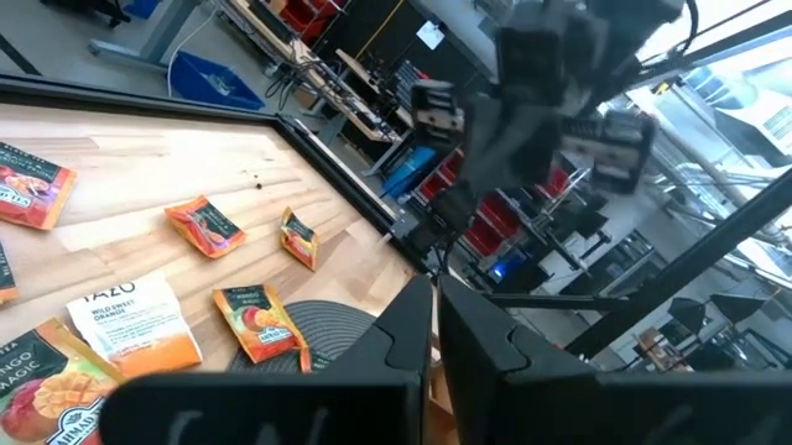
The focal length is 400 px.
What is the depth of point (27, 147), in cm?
31.4
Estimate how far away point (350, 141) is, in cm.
480.1
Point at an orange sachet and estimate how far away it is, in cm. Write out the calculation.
Location: (196, 218)
Endpoints: (181, 205), (231, 250)
Size in pixels = √((231 - 181)² + (250 - 205)²) = 67 px
Real size ≈ 6.4 cm
Depth = focal length · real size / size in pixels = 400 · 6.4 / 67 = 38.2 cm
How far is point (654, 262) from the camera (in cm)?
428.6
